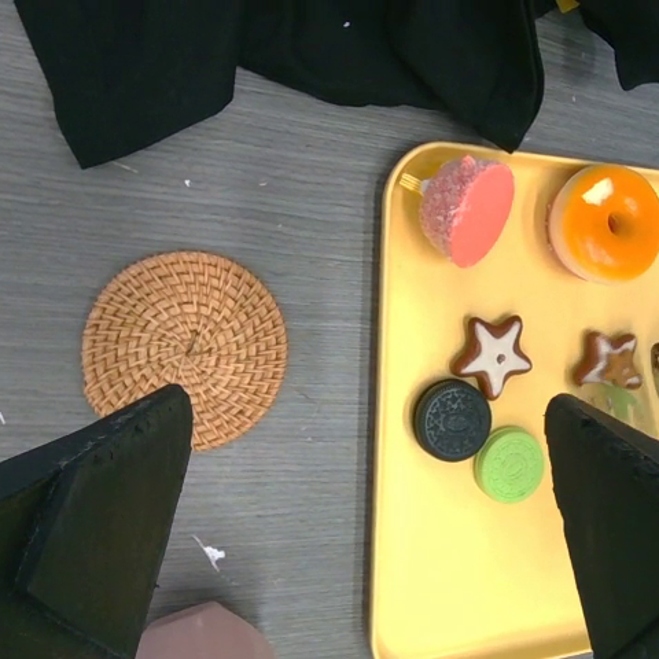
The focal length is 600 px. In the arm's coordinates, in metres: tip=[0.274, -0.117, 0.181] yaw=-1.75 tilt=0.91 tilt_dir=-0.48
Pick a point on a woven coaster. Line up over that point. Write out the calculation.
Woven coaster: pixel (187, 328)
Going straight down, the gripper lands at: (255, 364)
Offset right in the picture ≈ -0.033 m
Offset up in the picture ≈ 0.017 m
Picture right, in the arm's axes = (cos(yaw), sin(yaw)) = (cos(-1.75), sin(-1.75)) = (-0.178, -0.984)
Picture up, in the arm's axes = (-sin(yaw), cos(yaw)) = (0.984, -0.178)
Move = offset right × picture right + offset up × picture up = -0.033 × (-0.178, -0.984) + 0.017 × (0.984, -0.178) = (0.023, 0.029) m
Goal = tip + move = (0.274, -0.117) + (0.023, 0.029) = (0.297, -0.088) m
Length of the move = √(0.023² + 0.029²) = 0.037 m
Lined up before the move (within 0.02 m)? 0.037 ≥ 0.02, so no
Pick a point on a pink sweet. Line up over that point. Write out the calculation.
Pink sweet: pixel (466, 206)
Going straight down, the gripper lands at: (255, 364)
Offset right in the picture ≈ 0.091 m
Offset up in the picture ≈ 0.075 m
Picture right, in the arm's axes = (cos(yaw), sin(yaw)) = (cos(-1.75), sin(-1.75)) = (-0.178, -0.984)
Picture up, in the arm's axes = (-sin(yaw), cos(yaw)) = (0.984, -0.178)
Move = offset right × picture right + offset up × picture up = 0.091 × (-0.178, -0.984) + 0.075 × (0.984, -0.178) = (0.058, -0.103) m
Goal = tip + move = (0.274, -0.117) + (0.058, -0.103) = (0.332, -0.220) m
Length of the move = √(0.058² + (-0.103)²) = 0.118 m
Lined up before the move (within 0.02 m)? 0.118 ≥ 0.02, so no
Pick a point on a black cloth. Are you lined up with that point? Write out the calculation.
Black cloth: pixel (142, 58)
Going straight down, the gripper lands at: (255, 364)
Offset right in the picture ≈ -0.054 m
Offset up in the picture ≈ 0.134 m
Picture right, in the arm's axes = (cos(yaw), sin(yaw)) = (cos(-1.75), sin(-1.75)) = (-0.178, -0.984)
Picture up, in the arm's axes = (-sin(yaw), cos(yaw)) = (0.984, -0.178)
Move = offset right × picture right + offset up × picture up = -0.054 × (-0.178, -0.984) + 0.134 × (0.984, -0.178) = (0.141, 0.029) m
Goal = tip + move = (0.274, -0.117) + (0.141, 0.029) = (0.415, -0.088) m
Length of the move = √(0.141² + 0.029²) = 0.144 m
Lined up (within 0.02 m)? 0.144 ≥ 0.02, so no
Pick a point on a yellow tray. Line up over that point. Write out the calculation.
Yellow tray: pixel (474, 589)
Going straight down, the gripper lands at: (255, 364)
Offset right in the picture ≈ 0.132 m
Offset up in the picture ≈ -0.141 m
Picture right, in the arm's axes = (cos(yaw), sin(yaw)) = (cos(-1.75), sin(-1.75)) = (-0.178, -0.984)
Picture up, in the arm's axes = (-sin(yaw), cos(yaw)) = (0.984, -0.178)
Move = offset right × picture right + offset up × picture up = 0.132 × (-0.178, -0.984) + (-0.141) × (0.984, -0.178) = (-0.162, -0.105) m
Goal = tip + move = (0.274, -0.117) + (-0.162, -0.105) = (0.112, -0.222) m
Length of the move = √((-0.162)² + (-0.105)²) = 0.193 m
Lined up before the move (within 0.02 m)? 0.193 ≥ 0.02, so no
